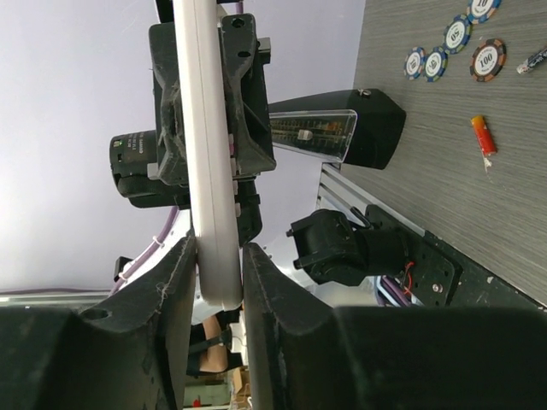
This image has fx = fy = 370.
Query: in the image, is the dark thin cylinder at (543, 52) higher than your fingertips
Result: yes
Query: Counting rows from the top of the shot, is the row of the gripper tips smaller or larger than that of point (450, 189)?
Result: larger
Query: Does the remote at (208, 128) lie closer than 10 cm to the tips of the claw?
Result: yes
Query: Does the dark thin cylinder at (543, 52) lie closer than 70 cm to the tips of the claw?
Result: yes
